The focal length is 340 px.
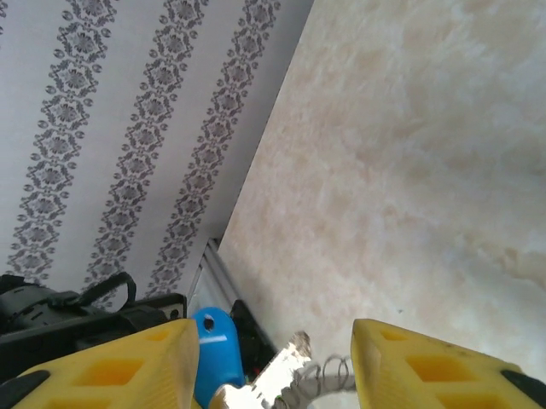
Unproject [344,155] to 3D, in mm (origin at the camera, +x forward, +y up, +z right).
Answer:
(468, 73, 99)

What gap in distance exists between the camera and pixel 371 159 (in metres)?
0.425

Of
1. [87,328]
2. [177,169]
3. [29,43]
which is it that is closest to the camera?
[87,328]

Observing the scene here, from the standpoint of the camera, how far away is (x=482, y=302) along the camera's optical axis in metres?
0.286

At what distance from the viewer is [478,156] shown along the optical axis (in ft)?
1.033

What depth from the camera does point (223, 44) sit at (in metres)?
0.643

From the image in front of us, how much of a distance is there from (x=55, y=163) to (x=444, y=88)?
24.50 inches

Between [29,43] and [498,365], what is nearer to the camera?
[498,365]

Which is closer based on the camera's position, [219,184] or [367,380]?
[367,380]

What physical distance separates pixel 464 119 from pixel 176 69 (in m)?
0.502

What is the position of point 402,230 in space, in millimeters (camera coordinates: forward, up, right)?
(367, -25, 141)

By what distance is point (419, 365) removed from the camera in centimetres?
7.1

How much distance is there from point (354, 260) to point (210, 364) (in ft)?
1.047

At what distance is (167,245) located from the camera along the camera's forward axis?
754 mm

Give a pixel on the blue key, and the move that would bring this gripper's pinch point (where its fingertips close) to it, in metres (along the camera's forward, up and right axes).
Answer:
[213,354], offset (0.027, -0.017, -0.022)

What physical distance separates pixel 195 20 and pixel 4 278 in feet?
1.760

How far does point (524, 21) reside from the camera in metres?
0.304

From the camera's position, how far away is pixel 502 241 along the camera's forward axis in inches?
11.13
